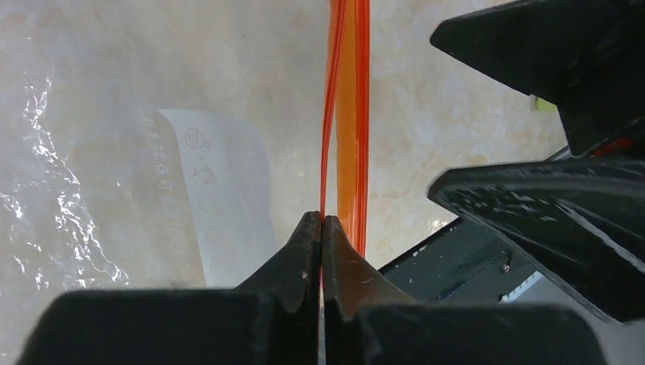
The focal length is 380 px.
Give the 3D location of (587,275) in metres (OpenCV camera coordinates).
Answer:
(0.090, 0.031, 0.129)

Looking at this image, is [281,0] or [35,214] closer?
[35,214]

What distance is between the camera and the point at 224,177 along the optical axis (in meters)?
0.252

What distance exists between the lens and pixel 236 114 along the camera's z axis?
24.8cm

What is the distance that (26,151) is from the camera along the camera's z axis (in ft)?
0.652

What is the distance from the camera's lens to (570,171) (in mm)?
105

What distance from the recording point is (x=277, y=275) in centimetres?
8.7

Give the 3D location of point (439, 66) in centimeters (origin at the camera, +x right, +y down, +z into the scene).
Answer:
(9.9, -9.9, 32.0)

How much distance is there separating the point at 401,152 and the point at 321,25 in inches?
4.75

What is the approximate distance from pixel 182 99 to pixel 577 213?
8.24 inches

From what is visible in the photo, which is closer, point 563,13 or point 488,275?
point 563,13

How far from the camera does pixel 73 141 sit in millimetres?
208

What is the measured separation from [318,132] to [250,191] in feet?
0.214

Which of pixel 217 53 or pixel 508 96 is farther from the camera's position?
pixel 508 96

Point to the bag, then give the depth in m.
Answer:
(73, 141), 0.208 m

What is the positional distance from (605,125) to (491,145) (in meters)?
0.208

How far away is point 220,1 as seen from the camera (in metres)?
0.230

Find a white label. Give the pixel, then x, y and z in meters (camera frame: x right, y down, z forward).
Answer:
[223, 194], at (-0.066, 0.008, 0.253)

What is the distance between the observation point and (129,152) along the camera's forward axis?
0.222m
